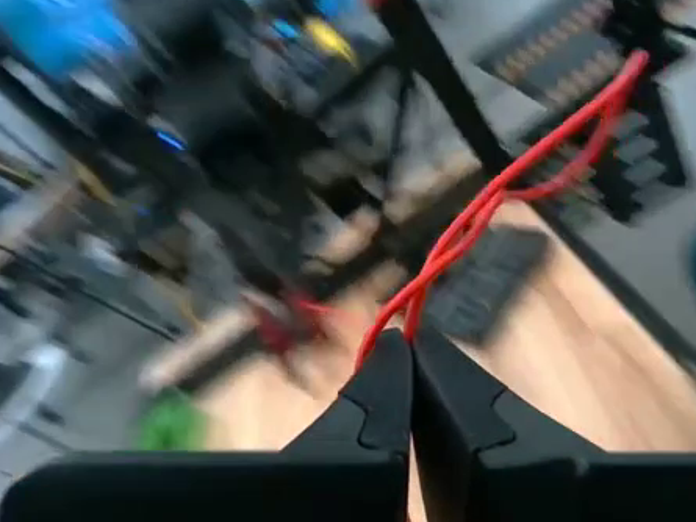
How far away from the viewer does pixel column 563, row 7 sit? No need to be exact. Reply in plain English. In camera coordinates, pixel column 563, row 7 has a depth of 2737 mm.
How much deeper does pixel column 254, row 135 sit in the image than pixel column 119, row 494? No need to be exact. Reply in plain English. Relative to the camera, pixel column 254, row 135 is deeper than pixel column 119, row 494 by 284 mm.
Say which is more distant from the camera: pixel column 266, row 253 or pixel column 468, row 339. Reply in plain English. Of pixel column 266, row 253 and pixel column 468, row 339, the more distant from the viewpoint is pixel column 468, row 339.
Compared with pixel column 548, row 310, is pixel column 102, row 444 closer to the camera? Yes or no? no
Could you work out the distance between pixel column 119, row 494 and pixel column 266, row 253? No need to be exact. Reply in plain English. The actual distance between pixel column 119, row 494 and pixel column 266, row 253 is close to 307 mm.
